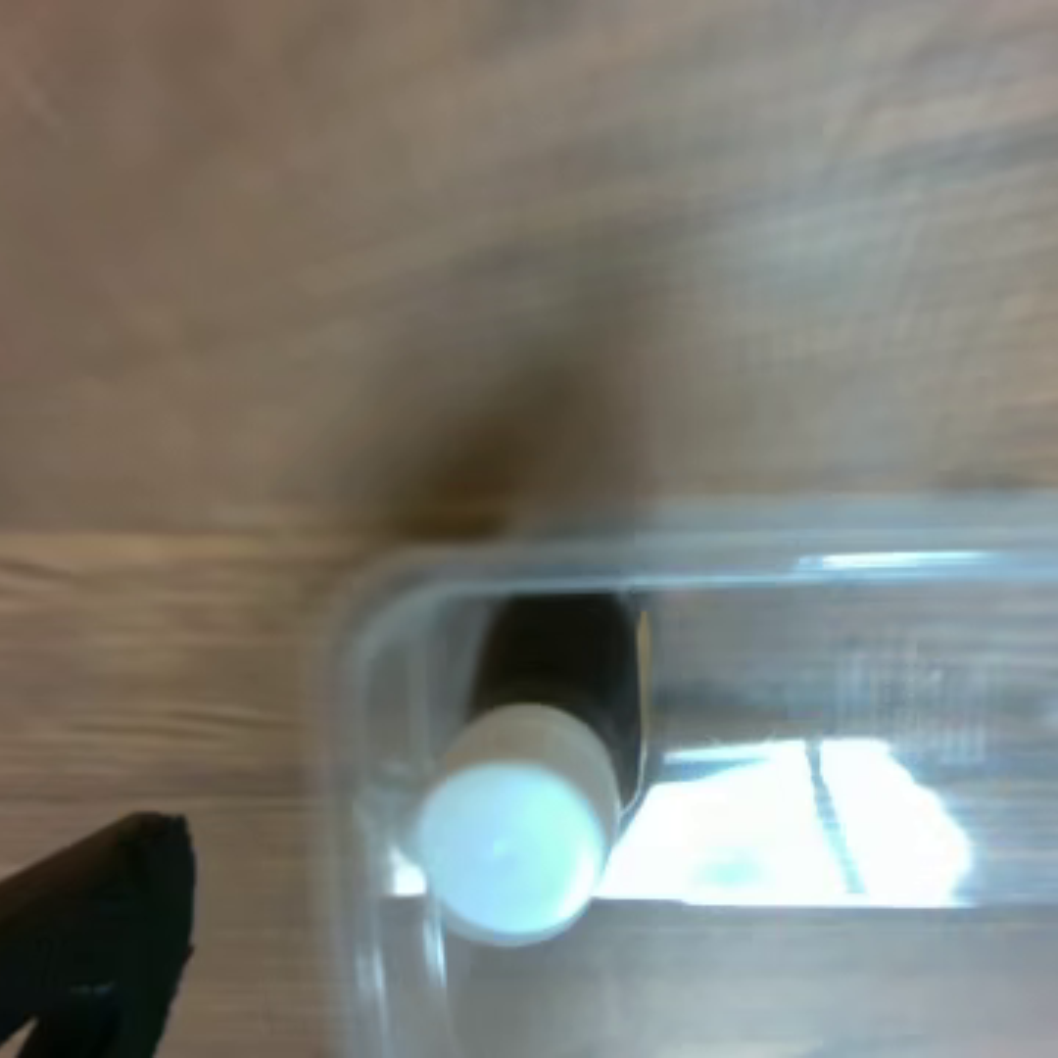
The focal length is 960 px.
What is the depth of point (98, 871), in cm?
8.0
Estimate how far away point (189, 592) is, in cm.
25.1
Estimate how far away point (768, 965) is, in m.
0.27
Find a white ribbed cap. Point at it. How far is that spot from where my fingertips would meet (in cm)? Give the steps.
Where the fingertips would meet: pixel (629, 869), depth ≈ 9.5 cm
White ribbed cap: pixel (512, 833), depth ≈ 13.6 cm
Forward = object depth − fingertip depth = 13.6 − 9.5 = 4.1 cm
Right of the fingertips ≈ -1.7 cm
Down from the fingertips ≈ 0.9 cm
Distance = √(forward² + right² + down²) = √(4.1² + (-1.7)² + 0.9²) = 4.5 cm
